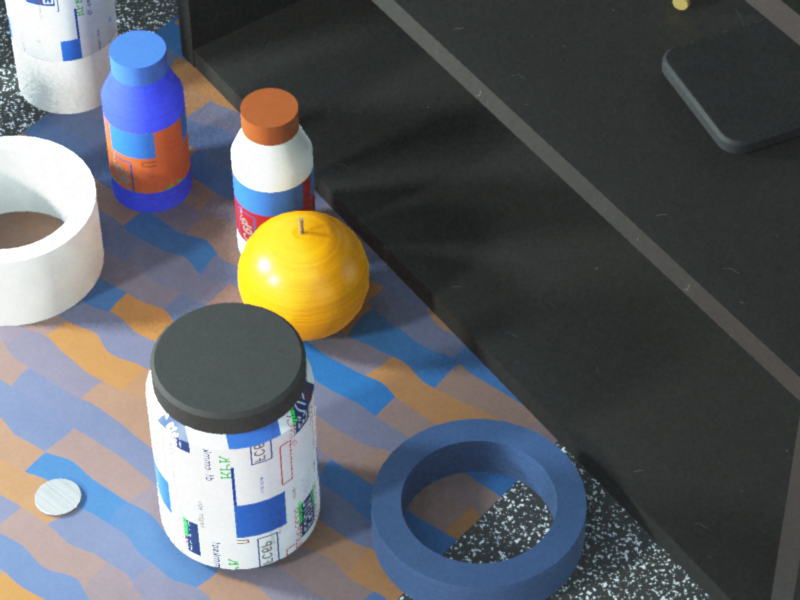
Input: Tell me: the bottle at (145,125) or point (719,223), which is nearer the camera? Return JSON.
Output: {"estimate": "point (719,223)"}
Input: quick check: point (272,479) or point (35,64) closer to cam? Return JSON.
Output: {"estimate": "point (272,479)"}
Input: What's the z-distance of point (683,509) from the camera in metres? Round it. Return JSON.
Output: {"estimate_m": 1.3}
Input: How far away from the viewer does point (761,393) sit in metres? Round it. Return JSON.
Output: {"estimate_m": 1.3}
